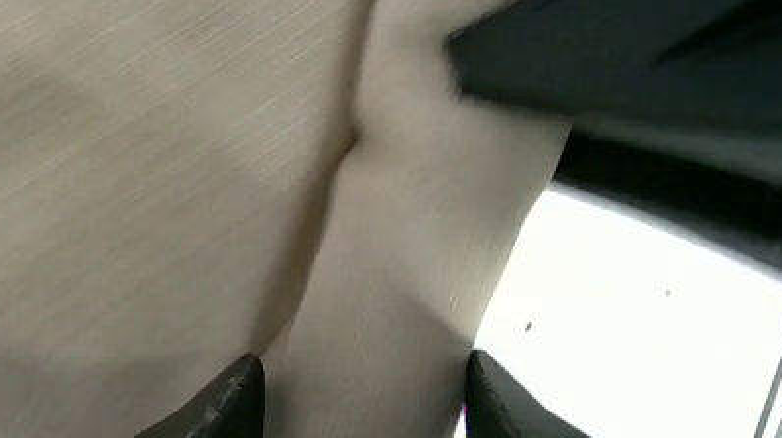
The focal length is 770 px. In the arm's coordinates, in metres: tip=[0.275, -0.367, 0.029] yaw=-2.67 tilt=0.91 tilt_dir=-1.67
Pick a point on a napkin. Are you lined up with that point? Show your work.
Napkin: at (101, 128)
Where the gripper would land, going straight down: (355, 364)
Error right in the picture ≈ -0.042 m
Error up in the picture ≈ 0.045 m
Picture right, in the arm's axes = (cos(yaw), sin(yaw)) = (cos(-2.67), sin(-2.67)) = (-0.891, -0.454)
Picture up, in the arm's axes = (-sin(yaw), cos(yaw)) = (0.454, -0.891)
Move = error right * picture right + error up * picture up = -0.042 * (-0.891, -0.454) + 0.045 * (0.454, -0.891) = (0.058, -0.021) m
New position = tip + move = (0.275, -0.367) + (0.058, -0.021) = (0.333, -0.388) m
Distance to move = sqrt(0.058^2 + (-0.021)^2) = 0.062 m
Lined up (within 0.02 m)? 0.062 >= 0.02, so no
